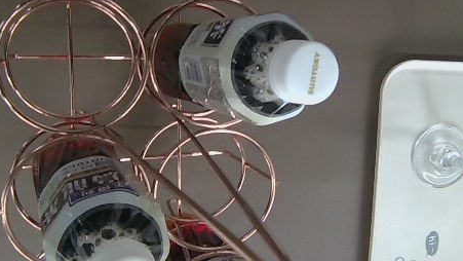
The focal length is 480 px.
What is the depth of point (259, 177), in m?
0.489
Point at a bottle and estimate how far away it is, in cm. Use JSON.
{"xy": [256, 69], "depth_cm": 24.9}
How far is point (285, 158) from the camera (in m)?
0.491
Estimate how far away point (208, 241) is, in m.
0.344
